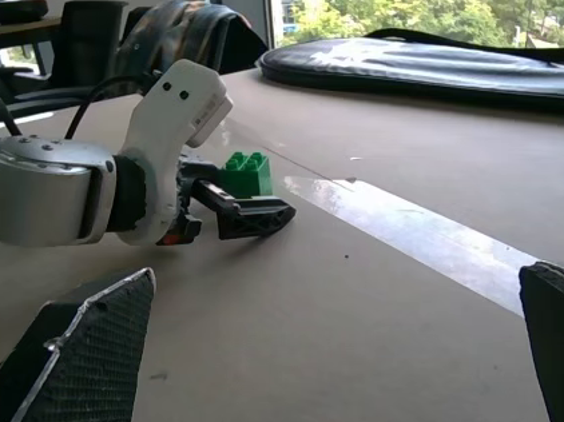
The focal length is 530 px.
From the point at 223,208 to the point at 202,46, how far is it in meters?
0.695

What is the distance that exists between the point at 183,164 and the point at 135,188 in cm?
5.1

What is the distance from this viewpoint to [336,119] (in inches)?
23.11

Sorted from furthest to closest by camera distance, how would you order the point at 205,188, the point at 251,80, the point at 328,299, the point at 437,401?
the point at 251,80 → the point at 205,188 → the point at 328,299 → the point at 437,401

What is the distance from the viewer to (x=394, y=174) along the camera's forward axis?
443mm

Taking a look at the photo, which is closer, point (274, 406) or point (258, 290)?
point (274, 406)

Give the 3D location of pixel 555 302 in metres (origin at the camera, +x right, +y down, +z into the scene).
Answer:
(0.044, 0.015, 0.083)

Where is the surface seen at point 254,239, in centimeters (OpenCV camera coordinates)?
(-1.9, 2.0, 37.1)

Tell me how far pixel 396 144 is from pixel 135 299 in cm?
43.3

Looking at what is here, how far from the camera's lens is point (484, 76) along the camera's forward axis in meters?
0.594

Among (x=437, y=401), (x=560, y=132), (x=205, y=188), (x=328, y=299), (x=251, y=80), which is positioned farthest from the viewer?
(x=251, y=80)

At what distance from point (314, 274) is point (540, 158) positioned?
0.243m

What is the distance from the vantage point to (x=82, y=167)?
0.969 ft

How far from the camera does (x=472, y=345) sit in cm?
25.9

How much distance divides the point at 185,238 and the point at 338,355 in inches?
5.65

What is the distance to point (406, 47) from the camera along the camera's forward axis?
73.2 centimetres

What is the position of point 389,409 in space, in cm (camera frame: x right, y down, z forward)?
(4.7, 8.8, 23.0)

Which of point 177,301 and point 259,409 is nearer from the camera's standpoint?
point 259,409

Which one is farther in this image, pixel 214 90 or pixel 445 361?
pixel 214 90

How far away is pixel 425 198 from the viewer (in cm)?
40.1

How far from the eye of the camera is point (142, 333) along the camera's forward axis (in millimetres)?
95

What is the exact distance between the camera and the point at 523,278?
0.309 feet
